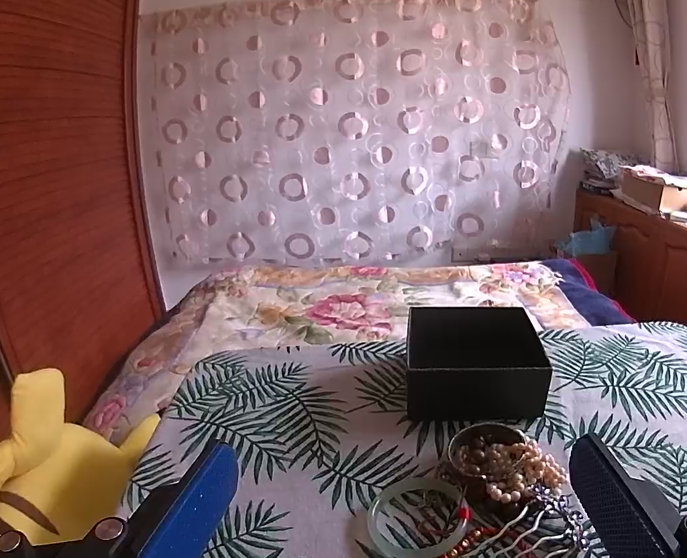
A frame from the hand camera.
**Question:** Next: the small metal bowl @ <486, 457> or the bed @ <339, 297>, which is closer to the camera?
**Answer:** The small metal bowl.

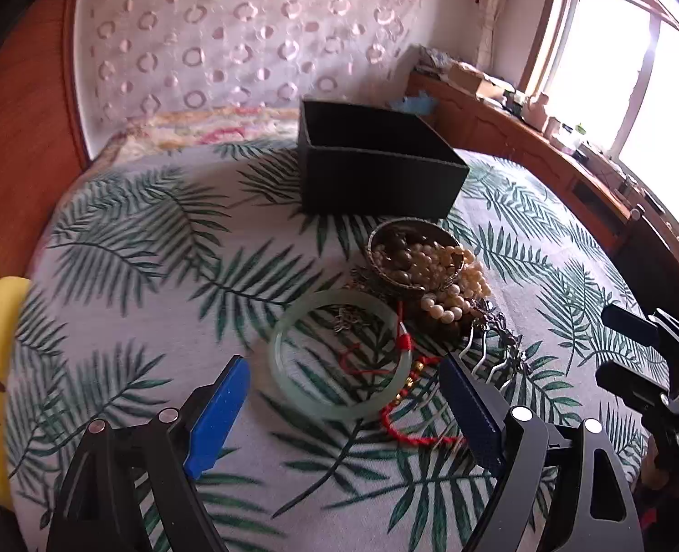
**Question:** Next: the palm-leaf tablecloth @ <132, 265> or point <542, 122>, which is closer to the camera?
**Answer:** The palm-leaf tablecloth @ <132, 265>.

